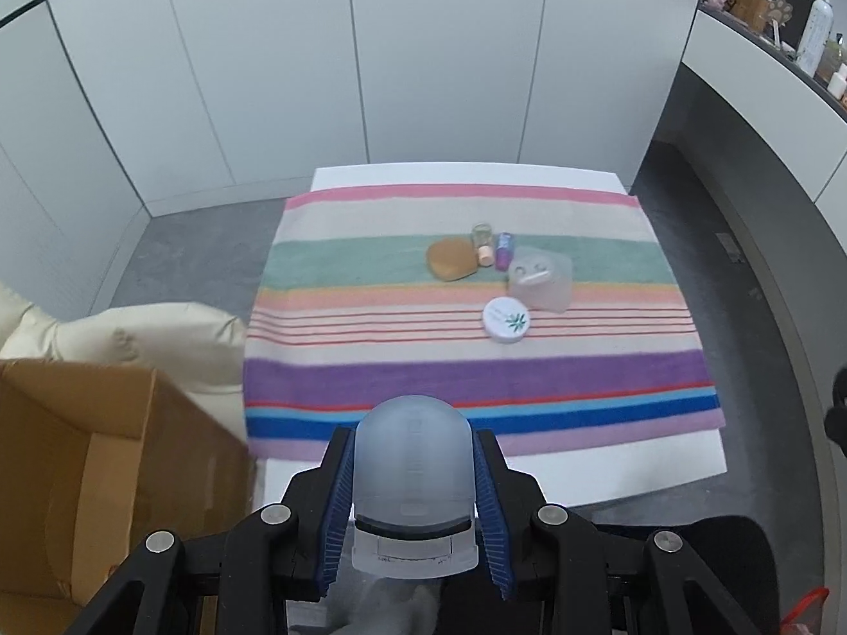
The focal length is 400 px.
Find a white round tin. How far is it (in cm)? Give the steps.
Pixel: (505, 320)
Edges: (482, 321), (530, 318)
Size in the image = sqrt((530 - 482)^2 + (321 - 318)^2) = 48 px
Real size ≈ 5.8 cm
Distance = focal length * real size / size in the image = 400 * 5.8 / 48 = 48.3 cm
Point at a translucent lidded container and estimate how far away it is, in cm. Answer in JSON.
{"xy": [537, 280], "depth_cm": 44.8}
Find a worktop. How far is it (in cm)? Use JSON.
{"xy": [637, 472], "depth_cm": 36.9}
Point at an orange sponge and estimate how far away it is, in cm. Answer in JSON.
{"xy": [451, 257], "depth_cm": 49.7}
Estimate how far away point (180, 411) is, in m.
0.28
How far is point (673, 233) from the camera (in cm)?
116.8
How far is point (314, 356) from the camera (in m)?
0.45
